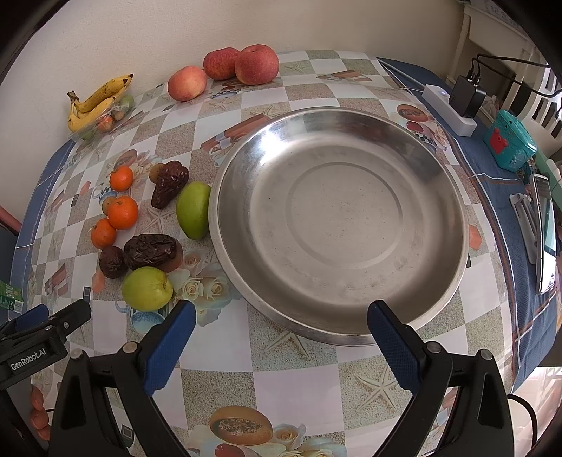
**Question:** Which of the wide steel plate located at x=453, y=196 and the point at x=304, y=417 is the camera farther from?
**Answer:** The wide steel plate located at x=453, y=196

**Question:** Say the depth of the point at x=240, y=160. Roughly is fine.
**Answer:** 0.19 meters

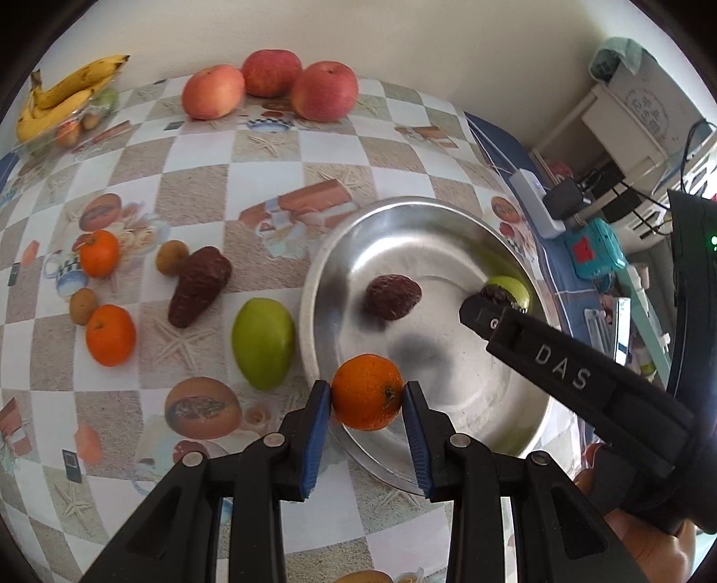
**Question:** Say the depth of the green fruit located at x=262, y=343. Roughly is fine.
**Answer:** 0.14 meters

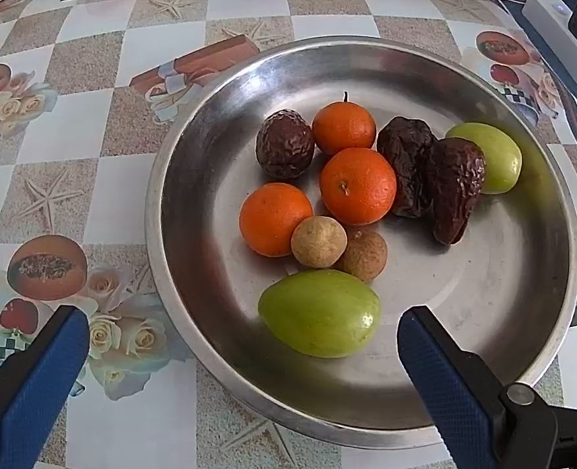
**Question:** Say the depth of the steel bowl located at x=494, y=339. Roughly is fine.
**Answer:** 0.19 meters

